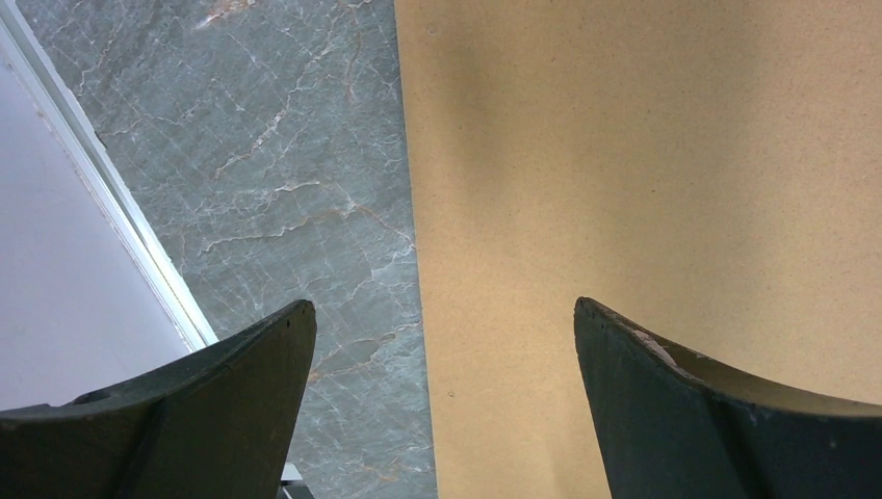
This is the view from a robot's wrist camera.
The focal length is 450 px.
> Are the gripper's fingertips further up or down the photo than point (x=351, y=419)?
up
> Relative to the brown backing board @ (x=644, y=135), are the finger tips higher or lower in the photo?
lower
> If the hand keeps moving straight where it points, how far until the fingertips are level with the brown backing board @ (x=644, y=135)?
7 cm
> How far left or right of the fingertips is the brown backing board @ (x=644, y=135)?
right: 8 cm
